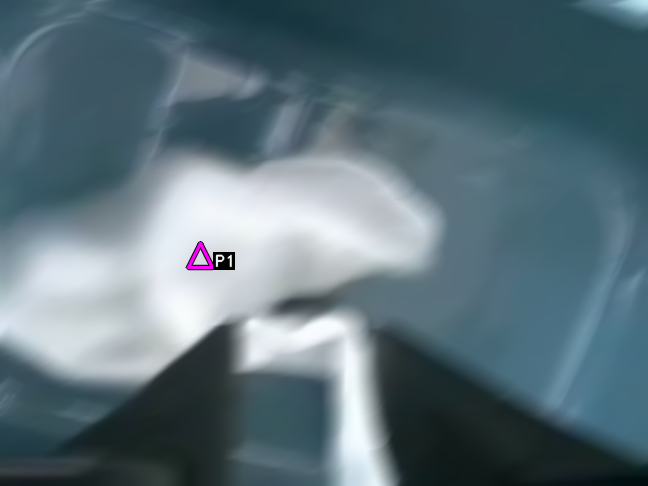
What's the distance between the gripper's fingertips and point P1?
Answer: About 0.071 m.
